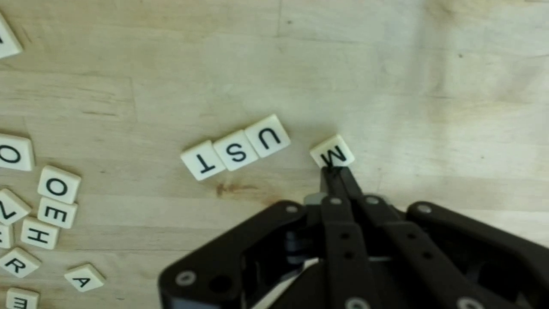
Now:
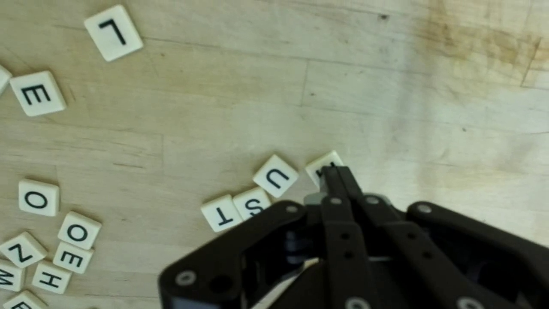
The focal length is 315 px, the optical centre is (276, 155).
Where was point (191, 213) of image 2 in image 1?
[172, 161]
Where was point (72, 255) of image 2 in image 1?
[55, 210]
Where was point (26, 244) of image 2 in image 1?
[8, 201]
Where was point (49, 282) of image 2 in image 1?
[38, 238]
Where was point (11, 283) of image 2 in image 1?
[1, 240]
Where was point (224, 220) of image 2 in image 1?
[206, 168]
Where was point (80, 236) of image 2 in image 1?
[60, 190]
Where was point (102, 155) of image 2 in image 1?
[69, 103]
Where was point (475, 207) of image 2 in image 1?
[473, 143]
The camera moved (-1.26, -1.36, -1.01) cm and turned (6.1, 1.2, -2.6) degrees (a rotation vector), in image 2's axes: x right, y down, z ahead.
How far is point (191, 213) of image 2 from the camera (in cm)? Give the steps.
Same point in image 1: (172, 161)
Lens distortion: small
With the camera's turn undone = (172, 161) rotated by (-6.1, -1.2, 2.6) degrees = (163, 190)
Shift in x = 163 − 191 = -28 px
Pixels from centre = 163 − 276 = -113 px
Depth = (focal length × move right − pixels from centre × move ahead) ÷ shift = (315 × (-1.26) − (-113) × (-1.01)) ÷ (-28) = (-396.9 − 114.13) ÷ (-28) = -511.03 ÷ (-28) = 18.3 cm
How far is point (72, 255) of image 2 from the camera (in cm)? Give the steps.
Same point in image 1: (55, 210)
Lens distortion: small
With the camera's turn undone = (55, 210) rotated by (-6.1, -1.2, 2.6) degrees = (37, 236)
Shift in x = 37 − 72 = -35 px
Pixels from centre = 37 − 276 = -239 px
Depth = (focal length × move right − pixels from centre × move ahead) ÷ shift = (315 × (-1.26) − (-239) × (-1.01)) ÷ (-35) = (-396.9 − 241.39) ÷ (-35) = -638.29 ÷ (-35) = 18.2 cm
